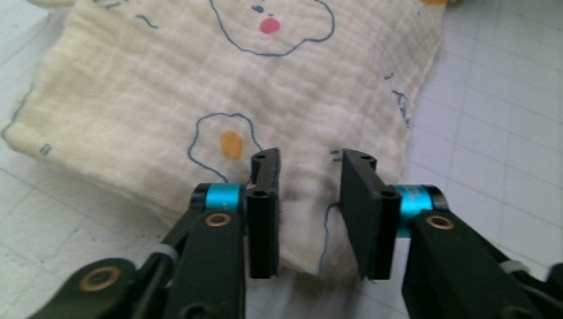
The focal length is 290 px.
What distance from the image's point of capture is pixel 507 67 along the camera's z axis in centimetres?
16.7

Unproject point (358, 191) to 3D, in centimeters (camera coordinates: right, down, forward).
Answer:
(2.1, 0.9, 7.9)

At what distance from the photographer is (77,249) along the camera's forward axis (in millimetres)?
99

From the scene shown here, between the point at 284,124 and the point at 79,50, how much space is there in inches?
2.99

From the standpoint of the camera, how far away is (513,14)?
0.632 feet

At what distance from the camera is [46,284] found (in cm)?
9.4

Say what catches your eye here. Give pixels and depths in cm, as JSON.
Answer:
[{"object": "cream cloth", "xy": [199, 86], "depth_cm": 10.5}]

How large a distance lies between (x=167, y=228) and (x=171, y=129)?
1.29 inches

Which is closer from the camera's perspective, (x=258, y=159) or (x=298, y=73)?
(x=258, y=159)

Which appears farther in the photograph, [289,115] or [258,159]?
[289,115]

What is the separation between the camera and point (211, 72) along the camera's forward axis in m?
0.109

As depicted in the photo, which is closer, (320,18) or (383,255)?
(383,255)

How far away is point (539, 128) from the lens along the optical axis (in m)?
0.147

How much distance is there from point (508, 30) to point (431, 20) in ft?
0.201

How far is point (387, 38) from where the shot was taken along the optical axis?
5.47 inches

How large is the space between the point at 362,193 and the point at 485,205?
8.2 cm

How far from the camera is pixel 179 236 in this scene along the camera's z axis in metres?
0.070

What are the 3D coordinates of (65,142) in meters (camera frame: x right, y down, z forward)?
(-0.066, -0.005, 0.089)
